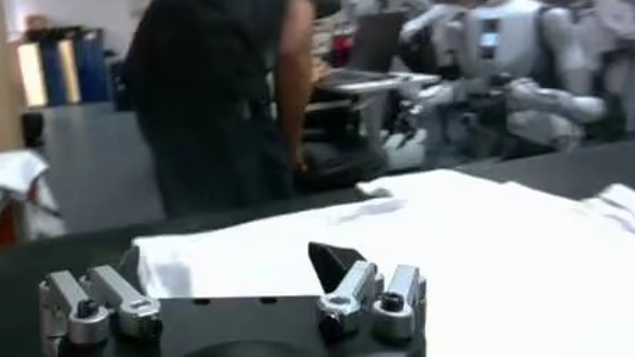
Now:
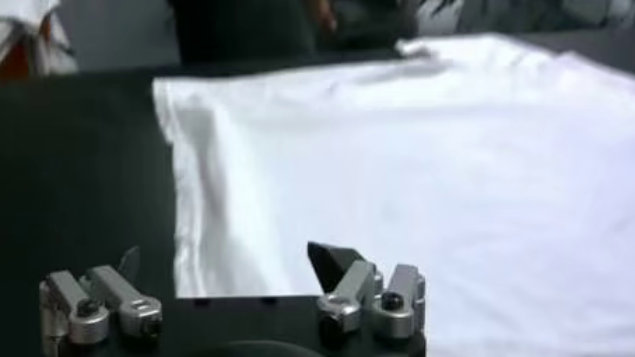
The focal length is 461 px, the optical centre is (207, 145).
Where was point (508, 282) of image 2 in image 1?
out of view
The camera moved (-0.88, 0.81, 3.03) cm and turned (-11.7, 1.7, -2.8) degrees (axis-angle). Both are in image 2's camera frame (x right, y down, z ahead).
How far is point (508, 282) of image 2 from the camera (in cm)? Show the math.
Match in image 1: out of view, so can't triangulate
Depth ≈ 29.7 cm
